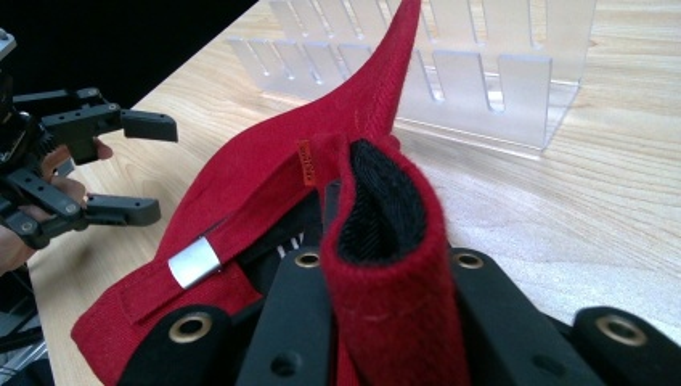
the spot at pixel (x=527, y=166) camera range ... 211 mm.
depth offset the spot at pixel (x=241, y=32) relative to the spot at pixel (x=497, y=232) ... 325 mm.
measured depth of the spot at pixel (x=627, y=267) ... 161 mm.
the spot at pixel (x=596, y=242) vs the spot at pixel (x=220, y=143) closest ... The spot at pixel (x=596, y=242).
